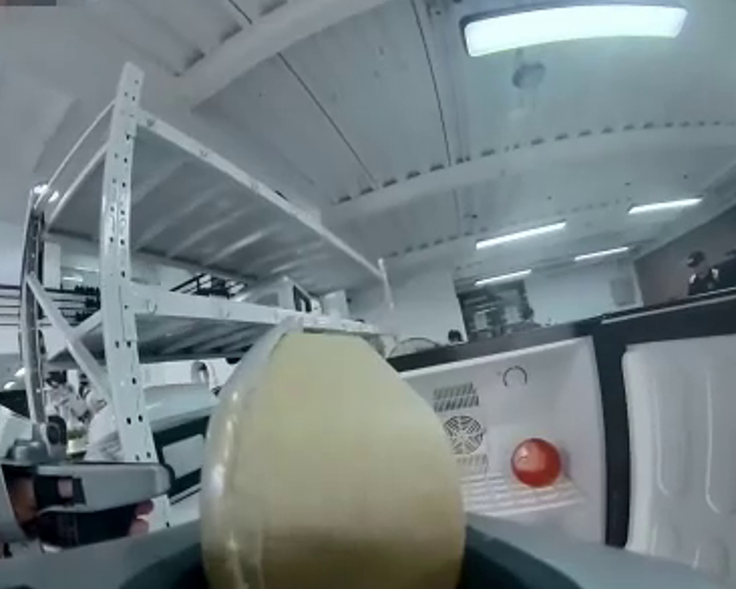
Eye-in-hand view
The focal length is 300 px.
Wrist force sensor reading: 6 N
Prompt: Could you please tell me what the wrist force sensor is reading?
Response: It reads 6 N.

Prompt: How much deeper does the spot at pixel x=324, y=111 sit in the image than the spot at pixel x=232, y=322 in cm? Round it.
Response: around 126 centimeters

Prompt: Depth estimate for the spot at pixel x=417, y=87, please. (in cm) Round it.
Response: around 189 centimeters

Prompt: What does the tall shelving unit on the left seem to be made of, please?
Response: It seems to be made of metal painted white or light grey.

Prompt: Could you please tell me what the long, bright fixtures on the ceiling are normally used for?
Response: They are normally used to light up the room.

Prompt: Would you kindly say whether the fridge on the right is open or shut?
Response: The fridge is open.

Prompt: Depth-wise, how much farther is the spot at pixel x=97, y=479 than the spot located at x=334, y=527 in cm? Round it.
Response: around 8 centimeters

